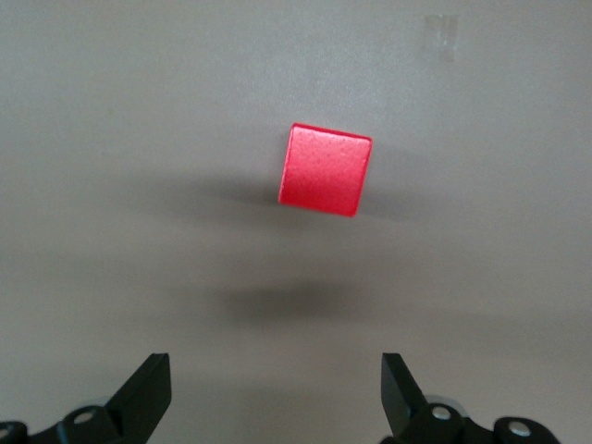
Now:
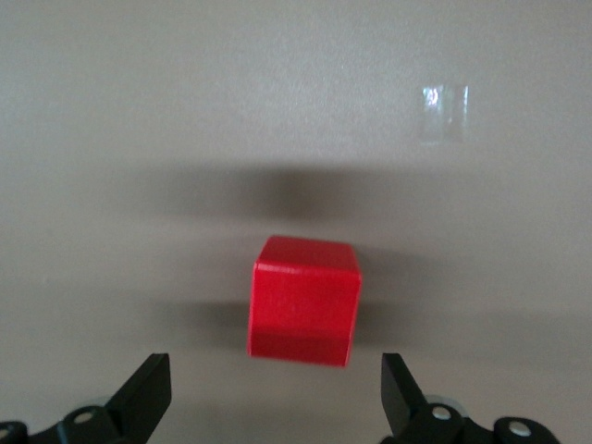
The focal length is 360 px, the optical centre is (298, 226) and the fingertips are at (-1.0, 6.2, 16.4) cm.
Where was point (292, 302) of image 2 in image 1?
[317, 159]
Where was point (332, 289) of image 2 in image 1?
[349, 150]
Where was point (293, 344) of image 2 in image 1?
[315, 195]
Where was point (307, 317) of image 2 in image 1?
[328, 172]
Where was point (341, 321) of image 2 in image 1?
[354, 177]
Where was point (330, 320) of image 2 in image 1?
[345, 176]
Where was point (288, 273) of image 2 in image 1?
[316, 135]
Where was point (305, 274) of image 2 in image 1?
[329, 137]
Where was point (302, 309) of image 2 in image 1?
[325, 165]
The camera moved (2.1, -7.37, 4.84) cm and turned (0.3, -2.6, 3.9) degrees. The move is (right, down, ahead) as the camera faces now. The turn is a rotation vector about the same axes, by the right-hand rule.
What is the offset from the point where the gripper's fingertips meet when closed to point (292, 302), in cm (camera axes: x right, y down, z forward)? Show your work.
Same point in image 1: (317, 159)
Lens distortion: small
Corrected for the turn = (317, 159) rotated by (-0.3, 2.6, -3.9) degrees = (329, 159)
Shift in y = 159 - 302 = -143 px
Pixels from centre = 159 - 226 = -67 px
Depth = (focal length · move down - pixels from centre · move ahead) / shift = (360 · (-7.37) - (-67) · 4.84) / (-143) = (-2653.2 - (-324.28)) / (-143) = -2328.92 / (-143) = 16.3 cm
Right of the camera = (x - centre x) · depth / focal length = (292 - 298) · 16.3 / 360 = -0.3 cm
Down from the camera = (y - centre y) · depth / focal length = (302 - 226) · 16.3 / 360 = 3.4 cm
Offset = (right, down, depth) - fingertips = (-0.3, 3.4, 16.3) - (-1.0, 6.2, 16.4) = (0.7, -2.8, -0.1) cm
Between the fingers? no
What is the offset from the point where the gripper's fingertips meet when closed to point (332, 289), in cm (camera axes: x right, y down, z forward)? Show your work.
Same point in image 1: (349, 150)
Lens distortion: small
Corrected for the turn = (349, 150) rotated by (-0.3, 2.6, -3.9) degrees = (360, 148)
Shift in y = 148 - 289 = -141 px
Pixels from centre = 148 - 226 = -78 px
Depth = (focal length · move down - pixels from centre · move ahead) / shift = (360 · (-7.37) - (-78) · 4.84) / (-141) = (-2653.2 - (-377.52)) / (-141) = -2275.68 / (-141) = 16.1 cm
Right of the camera = (x - centre x) · depth / focal length = (332 - 298) · 16.1 / 360 = 1.5 cm
Down from the camera = (y - centre y) · depth / focal length = (289 - 226) · 16.1 / 360 = 2.8 cm
Offset = (right, down, depth) - fingertips = (1.5, 2.8, 16.1) - (-1.0, 6.2, 16.4) = (2.5, -3.4, -0.3) cm
Between the fingers? no
